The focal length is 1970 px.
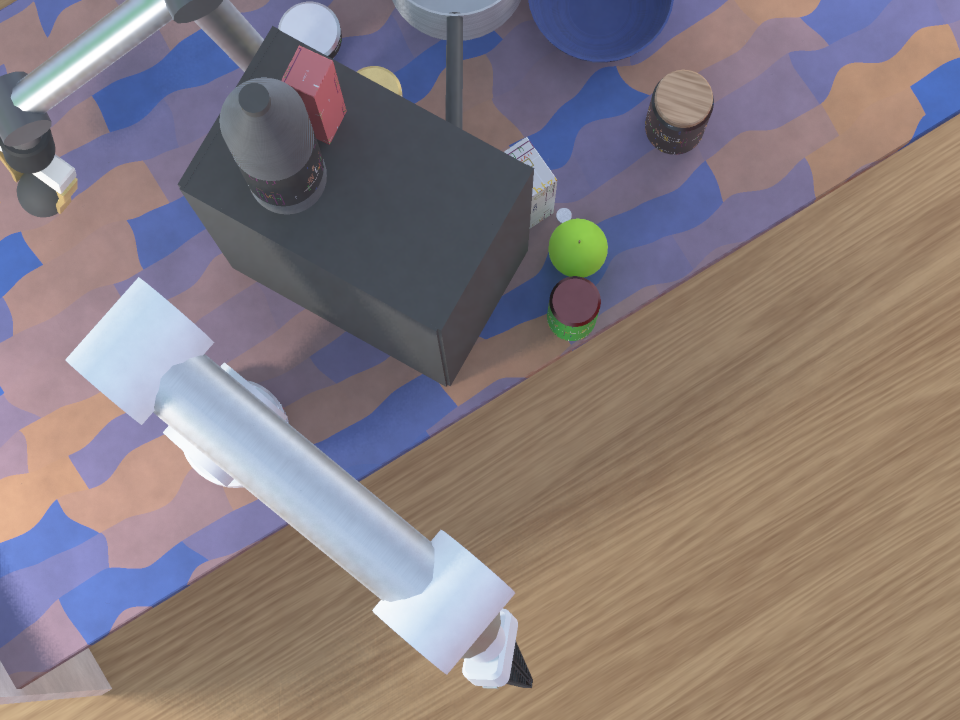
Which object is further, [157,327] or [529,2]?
[529,2]

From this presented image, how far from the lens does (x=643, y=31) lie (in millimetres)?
2669

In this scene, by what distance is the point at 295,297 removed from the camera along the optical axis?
8.468 feet

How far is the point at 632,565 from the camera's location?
320.1cm

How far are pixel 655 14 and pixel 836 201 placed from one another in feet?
2.453

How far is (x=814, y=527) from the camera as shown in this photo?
3208 mm

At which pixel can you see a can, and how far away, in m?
(573, 308), 2.512 m

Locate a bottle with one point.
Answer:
[274,145]

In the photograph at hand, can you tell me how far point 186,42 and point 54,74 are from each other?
0.494 meters

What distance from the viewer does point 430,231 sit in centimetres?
219.4

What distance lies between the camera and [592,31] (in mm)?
2690

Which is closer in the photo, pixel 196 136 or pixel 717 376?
pixel 196 136

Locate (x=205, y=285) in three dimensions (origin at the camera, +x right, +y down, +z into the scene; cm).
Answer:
(-36.9, -10.0, 264.5)

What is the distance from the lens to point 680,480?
10.569 feet

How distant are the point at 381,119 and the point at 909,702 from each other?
149.0cm

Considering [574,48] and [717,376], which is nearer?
[574,48]

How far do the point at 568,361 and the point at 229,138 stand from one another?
53.83 inches

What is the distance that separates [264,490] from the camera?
2.106m

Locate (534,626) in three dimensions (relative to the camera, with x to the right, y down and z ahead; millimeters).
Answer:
(88, 432, 3188)
